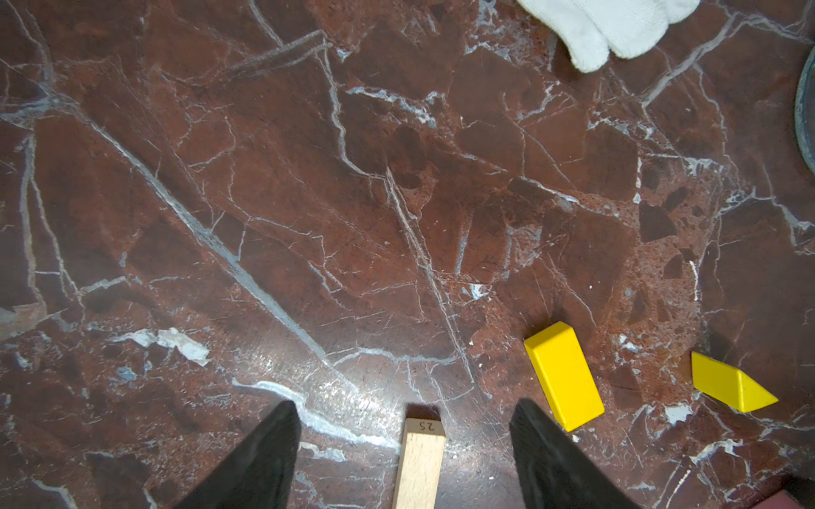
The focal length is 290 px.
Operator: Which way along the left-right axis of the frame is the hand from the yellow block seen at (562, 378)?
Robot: left
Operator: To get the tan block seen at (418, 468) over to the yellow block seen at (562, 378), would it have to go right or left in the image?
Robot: right
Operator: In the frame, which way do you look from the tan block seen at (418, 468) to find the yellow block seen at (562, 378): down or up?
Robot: up
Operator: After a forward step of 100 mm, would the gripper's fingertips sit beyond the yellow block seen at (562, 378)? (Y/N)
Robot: Y
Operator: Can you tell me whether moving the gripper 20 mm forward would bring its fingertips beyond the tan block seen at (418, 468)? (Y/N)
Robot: N
